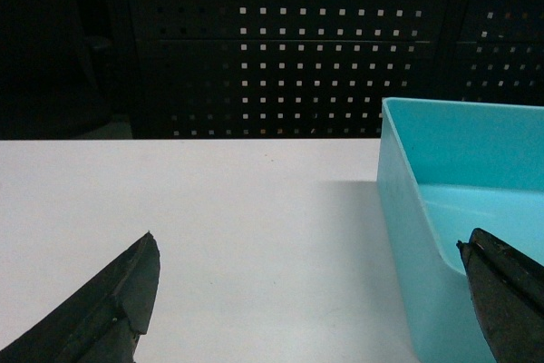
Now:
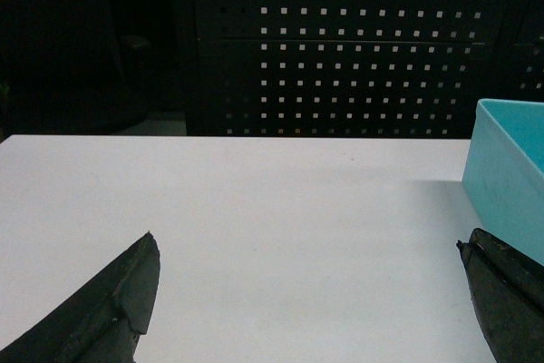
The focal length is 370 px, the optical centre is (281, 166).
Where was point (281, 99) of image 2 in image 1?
[227, 100]
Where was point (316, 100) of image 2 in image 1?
[262, 100]
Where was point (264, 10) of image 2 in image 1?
[202, 10]
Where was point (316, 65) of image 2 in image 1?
[260, 65]
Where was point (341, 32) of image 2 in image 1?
[282, 31]
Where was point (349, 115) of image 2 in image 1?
[297, 115]
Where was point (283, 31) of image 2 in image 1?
[223, 31]
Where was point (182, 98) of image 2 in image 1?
[126, 100]
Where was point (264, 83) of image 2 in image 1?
[208, 84]
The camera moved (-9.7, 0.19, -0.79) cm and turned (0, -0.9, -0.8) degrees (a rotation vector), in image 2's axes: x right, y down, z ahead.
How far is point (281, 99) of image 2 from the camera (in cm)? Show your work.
Match in image 1: (227, 100)
Lens distortion: small
Corrected for the turn = (227, 100) rotated by (0, 0.9, 0.8) degrees = (234, 99)
Disparity in x = 234 − 281 = -47 px
Pixels from centre = 234 − 281 = -47 px
Depth = (focal length × move right − pixels from centre × move ahead) / disparity = (370 × (-9.7) − (-47) × (-0.79)) / (-47) = (-3589 − 37.13) / (-47) = -3626.13 / (-47) = 77.2 cm
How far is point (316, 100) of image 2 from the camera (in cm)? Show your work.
Match in image 1: (262, 100)
Lens distortion: small
Corrected for the turn = (262, 100) rotated by (0, 0.9, 0.8) degrees = (269, 100)
Disparity in x = 269 − 316 = -47 px
Pixels from centre = 269 − 281 = -12 px
Depth = (focal length × move right − pixels from centre × move ahead) / disparity = (370 × (-9.7) − (-12) × (-0.79)) / (-47) = (-3589 − 9.48) / (-47) = -3598.48 / (-47) = 76.6 cm
